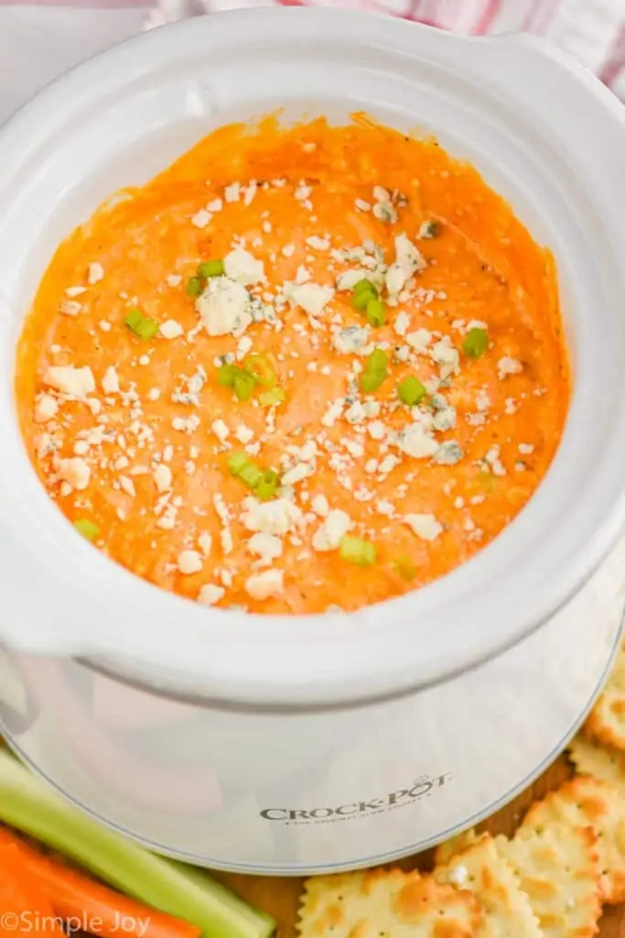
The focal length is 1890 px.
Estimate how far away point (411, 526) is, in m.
0.50
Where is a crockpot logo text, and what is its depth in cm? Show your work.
Pixel: (360, 806)
Edges: (263, 817), (450, 778)
Size in pixels = √((450 - 263)² + (817 - 778)²) = 191 px
True size ≈ 5.2 cm
Distance from the camera = focal length × true size / size in pixels = 1890 × 5.2 / 191 = 51.5 cm
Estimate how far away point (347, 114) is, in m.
0.54
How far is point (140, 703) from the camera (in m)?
0.47
